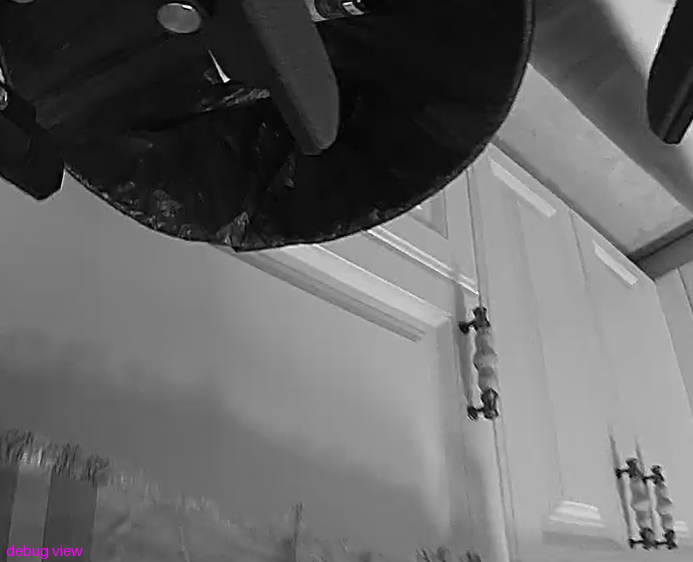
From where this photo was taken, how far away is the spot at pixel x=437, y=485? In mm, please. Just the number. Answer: 463
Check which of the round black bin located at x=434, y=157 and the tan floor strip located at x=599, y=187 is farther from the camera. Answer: tan floor strip
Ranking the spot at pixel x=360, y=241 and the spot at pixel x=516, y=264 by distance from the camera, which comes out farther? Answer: spot at pixel x=516, y=264
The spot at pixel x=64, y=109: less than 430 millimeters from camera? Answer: yes
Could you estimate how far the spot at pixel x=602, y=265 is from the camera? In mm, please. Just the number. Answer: 938
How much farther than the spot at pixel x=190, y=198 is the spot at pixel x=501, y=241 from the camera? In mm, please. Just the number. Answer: 365
